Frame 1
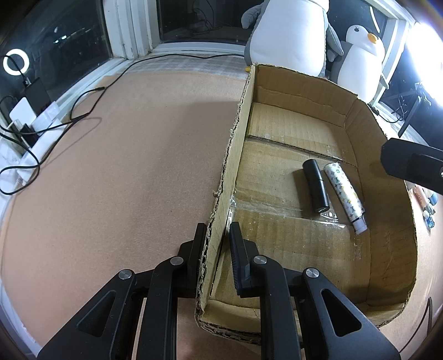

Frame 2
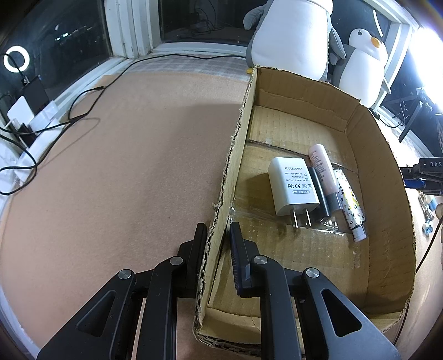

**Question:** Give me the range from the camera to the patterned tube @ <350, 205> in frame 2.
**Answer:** 13.0 cm

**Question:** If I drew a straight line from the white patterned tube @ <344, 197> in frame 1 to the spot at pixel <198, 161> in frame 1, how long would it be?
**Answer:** 15.5 cm

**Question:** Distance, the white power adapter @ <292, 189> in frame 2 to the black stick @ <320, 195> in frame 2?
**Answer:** 3.5 cm

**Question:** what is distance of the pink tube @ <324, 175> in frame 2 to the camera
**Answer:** 14.4 cm

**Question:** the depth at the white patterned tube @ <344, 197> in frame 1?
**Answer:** 13.6 cm

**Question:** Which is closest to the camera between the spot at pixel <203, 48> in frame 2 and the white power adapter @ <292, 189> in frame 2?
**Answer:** The white power adapter @ <292, 189> in frame 2

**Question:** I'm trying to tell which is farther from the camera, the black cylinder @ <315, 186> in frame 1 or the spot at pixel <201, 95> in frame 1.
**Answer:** The spot at pixel <201, 95> in frame 1

